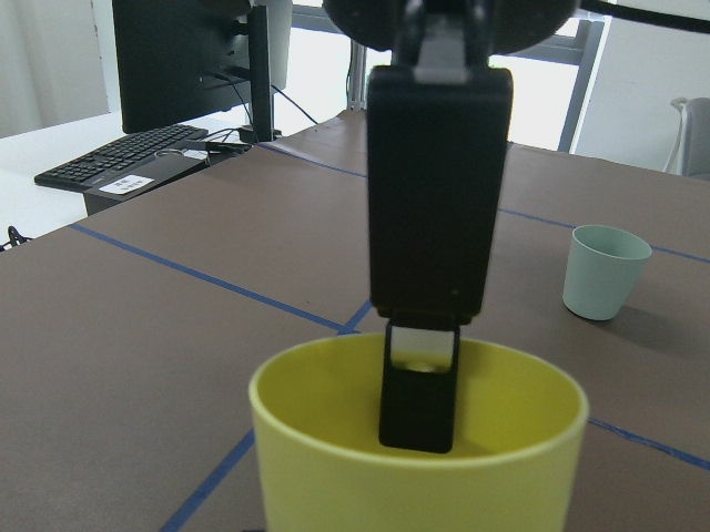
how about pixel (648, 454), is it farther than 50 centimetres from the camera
No
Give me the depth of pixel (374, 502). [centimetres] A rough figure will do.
11
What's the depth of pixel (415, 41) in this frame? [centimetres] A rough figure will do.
13
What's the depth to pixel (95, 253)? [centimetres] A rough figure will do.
60
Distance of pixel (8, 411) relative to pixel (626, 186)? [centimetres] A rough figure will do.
98
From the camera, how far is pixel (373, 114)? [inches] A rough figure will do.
5
